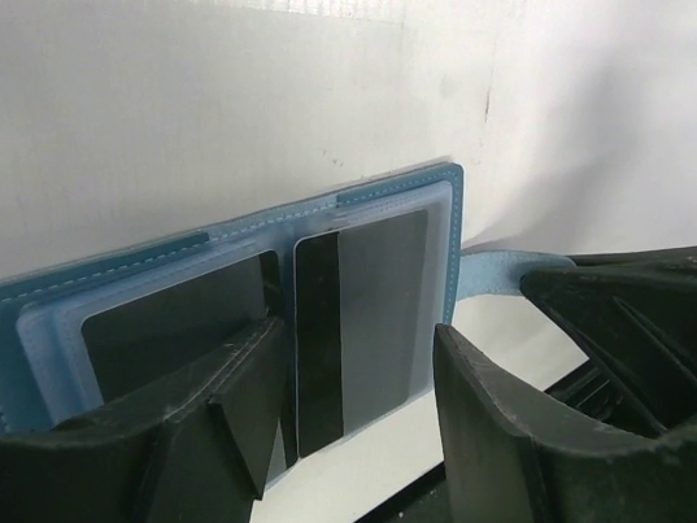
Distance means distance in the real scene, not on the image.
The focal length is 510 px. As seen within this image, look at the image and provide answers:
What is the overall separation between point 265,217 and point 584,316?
0.441ft

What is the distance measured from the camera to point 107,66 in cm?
11.1

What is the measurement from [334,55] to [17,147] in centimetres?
8.2

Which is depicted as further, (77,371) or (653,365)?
(653,365)

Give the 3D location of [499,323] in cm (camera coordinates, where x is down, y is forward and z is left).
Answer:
(3.3, 26.1, -7.9)

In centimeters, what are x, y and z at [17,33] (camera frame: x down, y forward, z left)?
(-4.3, 10.0, 6.3)

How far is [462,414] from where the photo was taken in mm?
94

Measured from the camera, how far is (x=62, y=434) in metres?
0.068

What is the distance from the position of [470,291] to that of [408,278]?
0.049 meters

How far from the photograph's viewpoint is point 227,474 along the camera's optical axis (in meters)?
0.094

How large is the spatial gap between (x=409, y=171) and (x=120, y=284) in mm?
98

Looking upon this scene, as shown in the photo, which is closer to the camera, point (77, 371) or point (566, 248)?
point (77, 371)

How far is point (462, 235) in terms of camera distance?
21.3 centimetres

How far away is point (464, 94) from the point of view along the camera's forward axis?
18.4cm

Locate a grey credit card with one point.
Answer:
(374, 308)

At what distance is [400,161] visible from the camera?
6.92 inches

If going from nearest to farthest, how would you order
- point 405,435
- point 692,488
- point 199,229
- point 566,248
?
point 692,488, point 199,229, point 405,435, point 566,248

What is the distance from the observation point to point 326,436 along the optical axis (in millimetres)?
191
